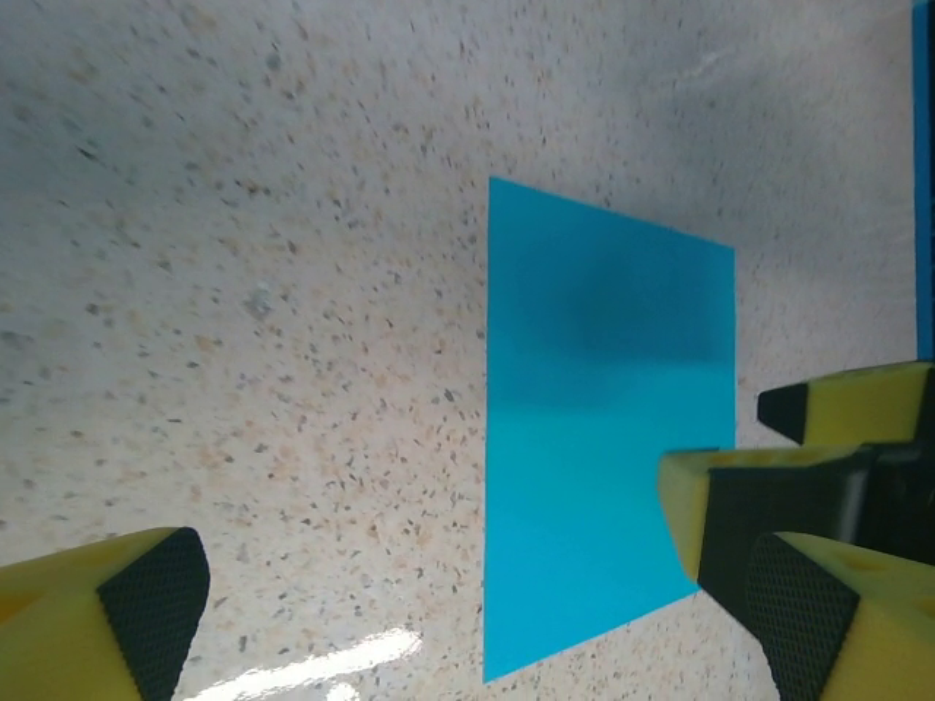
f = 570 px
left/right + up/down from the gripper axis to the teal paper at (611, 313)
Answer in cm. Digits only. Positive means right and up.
6, -3
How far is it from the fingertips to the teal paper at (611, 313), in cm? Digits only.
19
